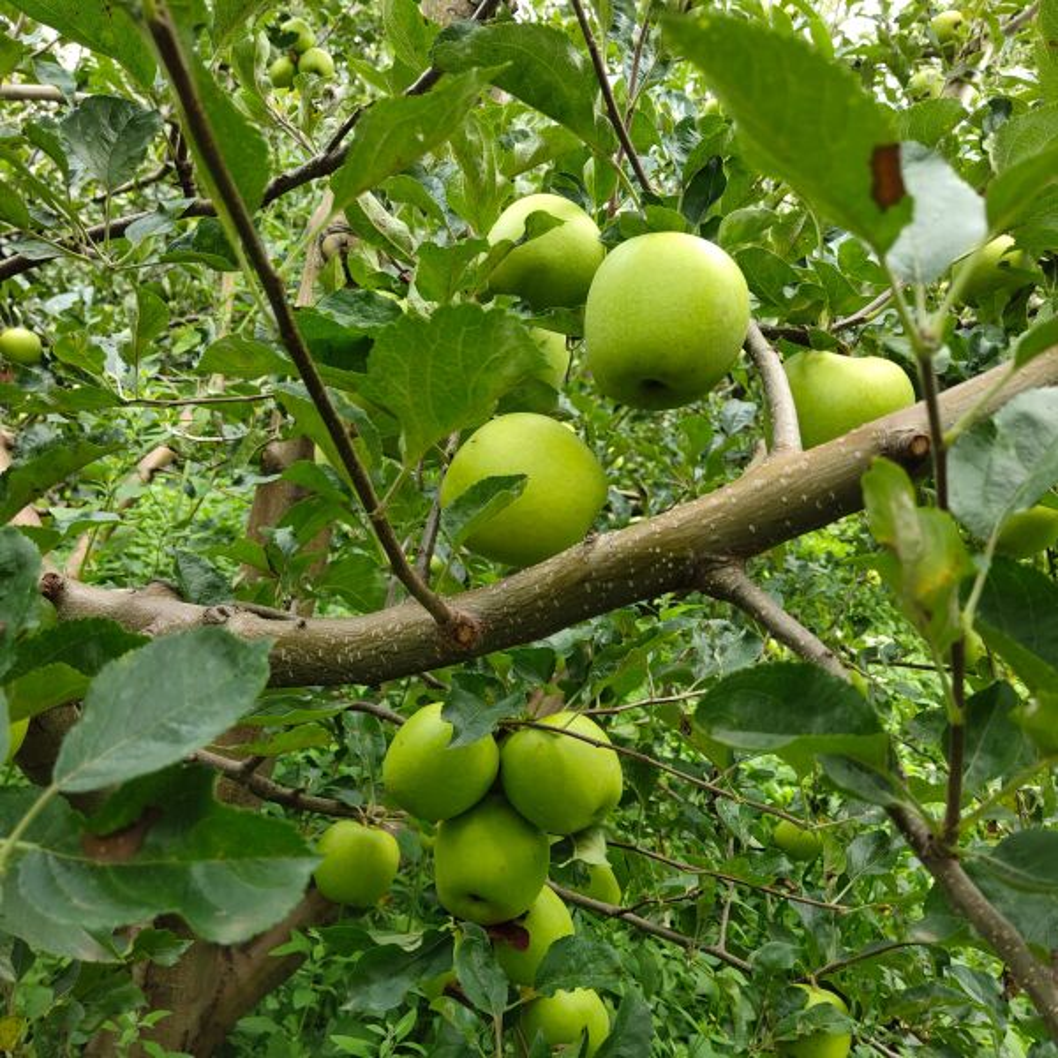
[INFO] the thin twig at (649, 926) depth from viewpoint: 0.892m
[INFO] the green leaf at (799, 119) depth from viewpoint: 0.381m
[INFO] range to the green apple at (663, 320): 0.595m
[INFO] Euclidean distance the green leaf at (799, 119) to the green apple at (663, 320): 0.216m
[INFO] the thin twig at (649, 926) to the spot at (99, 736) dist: 0.551m
